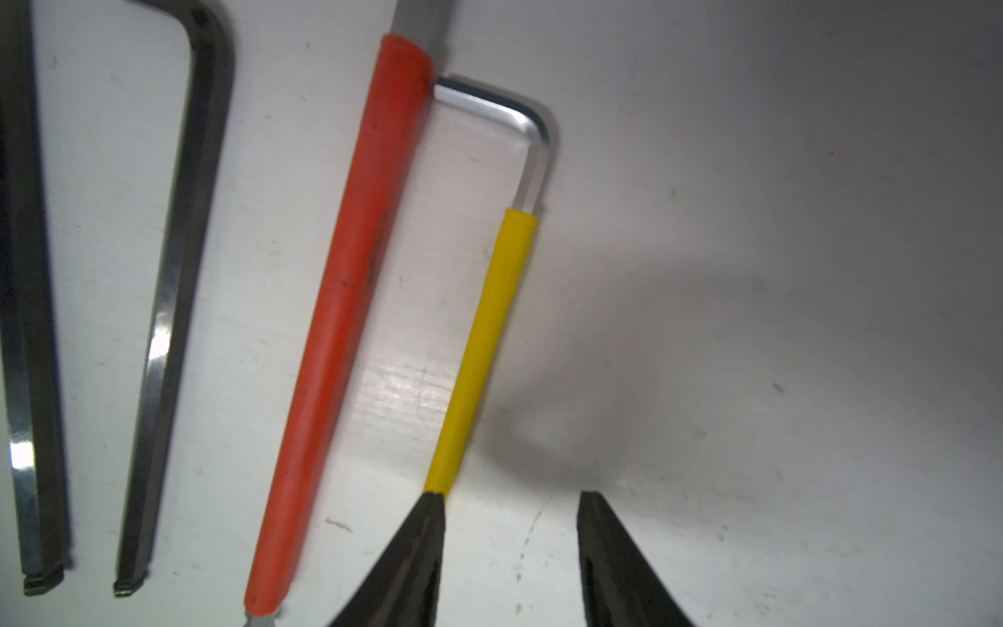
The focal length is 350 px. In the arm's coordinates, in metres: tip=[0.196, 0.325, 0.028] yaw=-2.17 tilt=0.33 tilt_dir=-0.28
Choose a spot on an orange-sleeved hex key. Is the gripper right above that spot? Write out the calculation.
Orange-sleeved hex key: pixel (402, 74)
Where the gripper would land: (512, 460)
Offset right in the picture ≈ -0.030 m
Offset up in the picture ≈ 0.108 m
Picture right, in the arm's axes = (cos(yaw), sin(yaw)) = (cos(-2.17), sin(-2.17)) = (-0.564, -0.826)
Picture up, in the arm's axes = (-sin(yaw), cos(yaw)) = (0.826, -0.564)
Move = offset right × picture right + offset up × picture up = -0.030 × (-0.564, -0.826) + 0.108 × (0.826, -0.564) = (0.106, -0.036) m
Target = tip + move = (0.196, 0.325) + (0.106, -0.036) = (0.302, 0.289) m
Distance to move = √(0.106² + (-0.036)²) = 0.112 m
Lined up (within 0.02 m)? 0.112 ≥ 0.02, so no
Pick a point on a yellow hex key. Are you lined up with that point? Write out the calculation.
Yellow hex key: pixel (489, 105)
Where the gripper would land: (512, 460)
Offset right in the picture ≈ -0.009 m
Offset up in the picture ≈ 0.103 m
Picture right, in the arm's axes = (cos(yaw), sin(yaw)) = (cos(-2.17), sin(-2.17)) = (-0.564, -0.826)
Picture up, in the arm's axes = (-sin(yaw), cos(yaw)) = (0.826, -0.564)
Move = offset right × picture right + offset up × picture up = -0.009 × (-0.564, -0.826) + 0.103 × (0.826, -0.564) = (0.090, -0.051) m
Target = tip + move = (0.196, 0.325) + (0.090, -0.051) = (0.286, 0.274) m
Distance to move = √(0.090² + (-0.051)²) = 0.103 m
Lined up (within 0.02 m)? 0.103 ≥ 0.02, so no
